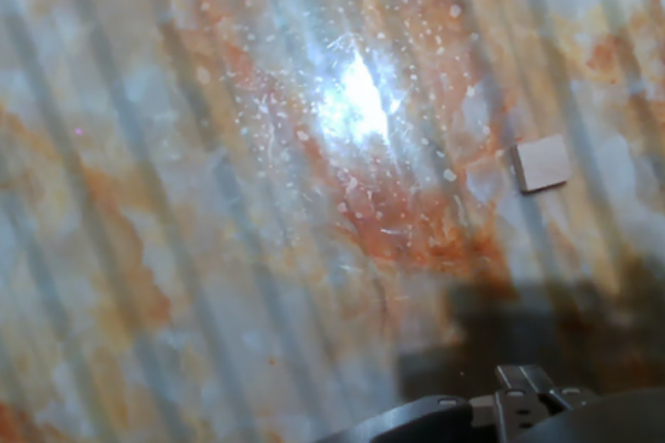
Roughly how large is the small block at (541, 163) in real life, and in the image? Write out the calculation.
Real size ≈ 3.1 cm
Edges: (518, 169), (568, 157)
Apparent size = √((568 - 518)² + (169 - 157)²) = 51 px
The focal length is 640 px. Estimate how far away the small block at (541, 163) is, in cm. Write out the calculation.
Distance = focal length × real size / apparent size = 640 × 3.1 / 51 = 38.9 cm
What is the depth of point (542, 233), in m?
0.428
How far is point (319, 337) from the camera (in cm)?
42.9
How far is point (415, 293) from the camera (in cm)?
42.9
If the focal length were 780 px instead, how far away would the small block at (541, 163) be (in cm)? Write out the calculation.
Distance = focal length × real size / apparent size = 780 × 3.1 / 51 = 47.4 cm
